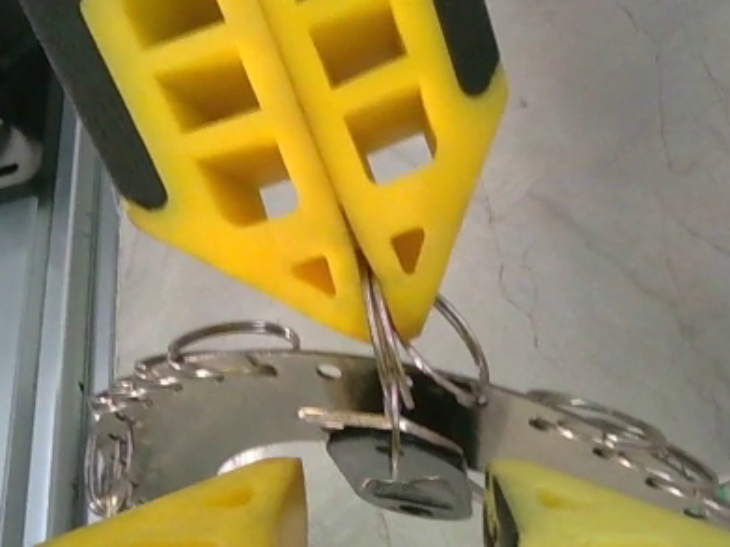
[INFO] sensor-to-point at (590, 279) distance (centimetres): 25
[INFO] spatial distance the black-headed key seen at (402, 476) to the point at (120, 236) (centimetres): 22
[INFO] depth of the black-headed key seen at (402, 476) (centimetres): 13
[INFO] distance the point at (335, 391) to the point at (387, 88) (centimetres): 6
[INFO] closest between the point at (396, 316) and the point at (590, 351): point at (396, 316)
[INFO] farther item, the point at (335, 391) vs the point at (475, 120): point at (335, 391)
